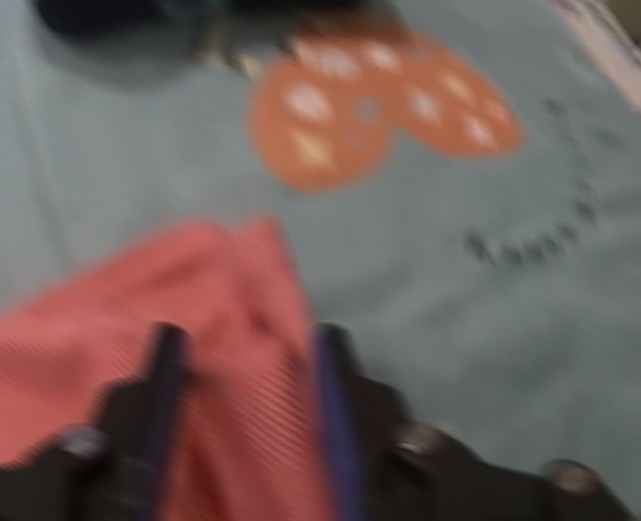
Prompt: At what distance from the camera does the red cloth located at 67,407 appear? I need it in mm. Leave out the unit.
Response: 136

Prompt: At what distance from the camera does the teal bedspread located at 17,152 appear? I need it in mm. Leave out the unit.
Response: 194

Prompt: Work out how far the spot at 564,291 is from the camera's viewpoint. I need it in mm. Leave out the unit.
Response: 245

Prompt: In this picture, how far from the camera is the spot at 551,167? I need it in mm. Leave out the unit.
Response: 293

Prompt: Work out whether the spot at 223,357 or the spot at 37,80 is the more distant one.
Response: spot at 37,80

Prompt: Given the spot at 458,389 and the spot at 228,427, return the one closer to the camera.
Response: spot at 228,427

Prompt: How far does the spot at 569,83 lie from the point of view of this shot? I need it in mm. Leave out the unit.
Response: 356

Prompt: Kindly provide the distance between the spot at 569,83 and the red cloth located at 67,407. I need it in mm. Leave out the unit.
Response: 391

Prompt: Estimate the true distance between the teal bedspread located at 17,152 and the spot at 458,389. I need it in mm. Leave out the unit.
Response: 213

